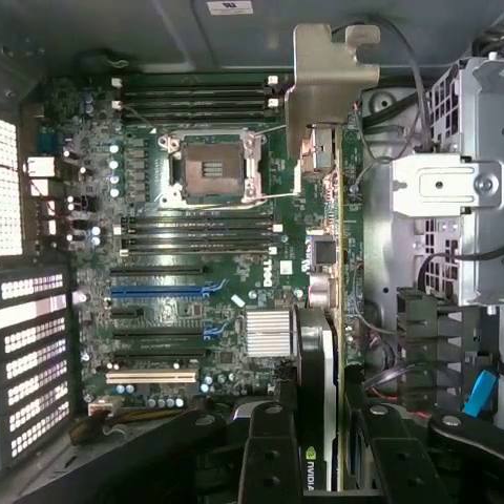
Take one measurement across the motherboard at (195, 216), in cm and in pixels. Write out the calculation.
Physical span ≈ 31.1 cm
Edges: (195, 76), (195, 398)
Apparent span = 398 − 76 = 322 px
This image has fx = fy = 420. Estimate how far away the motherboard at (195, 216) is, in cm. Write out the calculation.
Depth = focal length × physical span ÷ apparent span = 420 × 31.1 ÷ 322 = 40.6 cm
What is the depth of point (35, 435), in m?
0.34
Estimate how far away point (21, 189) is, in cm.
35.9
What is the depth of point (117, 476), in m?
0.08
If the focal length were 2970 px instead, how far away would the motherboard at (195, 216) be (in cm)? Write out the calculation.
Depth = focal length × physical span ÷ apparent span = 2970 × 31.1 ÷ 322 = 286.9 cm
